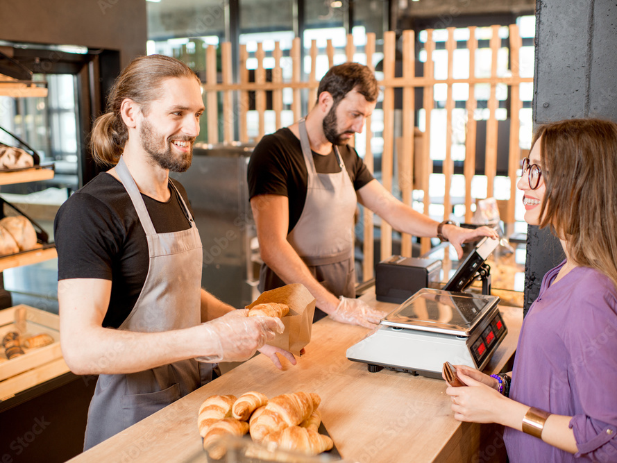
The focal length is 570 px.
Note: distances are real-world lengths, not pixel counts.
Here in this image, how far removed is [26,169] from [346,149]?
4.81 ft

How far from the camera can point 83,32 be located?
3050 mm

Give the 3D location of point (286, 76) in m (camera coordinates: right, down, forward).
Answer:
(-0.24, -1.75, 6.43)

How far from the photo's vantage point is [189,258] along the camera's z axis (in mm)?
1638

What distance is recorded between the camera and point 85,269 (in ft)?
4.42

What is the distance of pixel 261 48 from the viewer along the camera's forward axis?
4.72 meters

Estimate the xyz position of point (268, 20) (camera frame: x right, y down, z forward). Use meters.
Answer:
(-0.45, -2.36, 6.36)

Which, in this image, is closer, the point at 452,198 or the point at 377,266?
the point at 377,266

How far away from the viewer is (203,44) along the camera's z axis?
5255mm

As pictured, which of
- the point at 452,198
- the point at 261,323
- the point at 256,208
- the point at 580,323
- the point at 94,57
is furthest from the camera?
the point at 452,198

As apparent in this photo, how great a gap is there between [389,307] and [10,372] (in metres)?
1.55

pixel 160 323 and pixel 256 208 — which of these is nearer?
pixel 160 323

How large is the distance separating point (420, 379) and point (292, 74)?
346 centimetres

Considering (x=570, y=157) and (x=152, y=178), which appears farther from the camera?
(x=152, y=178)

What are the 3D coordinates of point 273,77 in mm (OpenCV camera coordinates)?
(-302, -1314, 4846)

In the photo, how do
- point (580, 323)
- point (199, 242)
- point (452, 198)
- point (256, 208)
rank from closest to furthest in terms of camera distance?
point (580, 323) → point (199, 242) → point (256, 208) → point (452, 198)

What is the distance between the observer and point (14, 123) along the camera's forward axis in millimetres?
3163

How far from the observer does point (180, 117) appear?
5.12 feet

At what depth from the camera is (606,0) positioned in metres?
1.67

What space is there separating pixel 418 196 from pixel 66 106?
532 cm

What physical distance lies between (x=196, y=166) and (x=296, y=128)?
156cm

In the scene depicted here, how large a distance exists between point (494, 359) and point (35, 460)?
1909mm

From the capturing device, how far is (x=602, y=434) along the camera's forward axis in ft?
3.77
